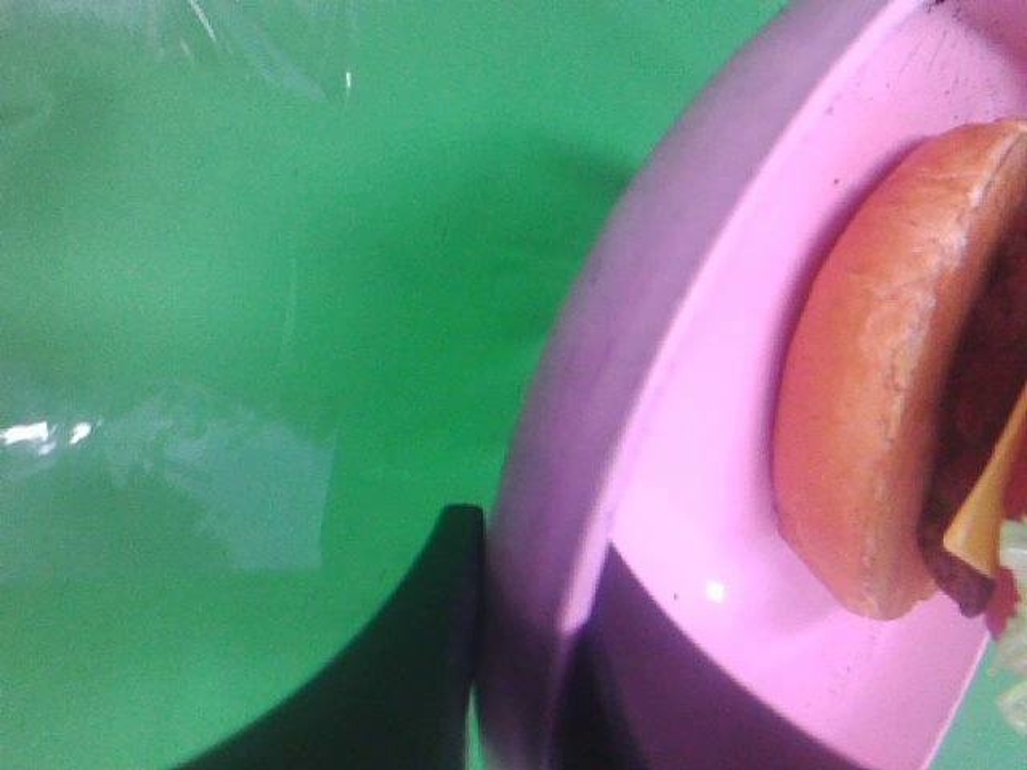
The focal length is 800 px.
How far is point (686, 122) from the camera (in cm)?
9.7
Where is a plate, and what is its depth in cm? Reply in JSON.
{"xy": [706, 482], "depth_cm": 14.5}
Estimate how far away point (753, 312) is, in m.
0.145
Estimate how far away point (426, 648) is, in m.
0.078
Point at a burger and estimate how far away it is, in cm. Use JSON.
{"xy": [873, 401], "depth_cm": 13.9}
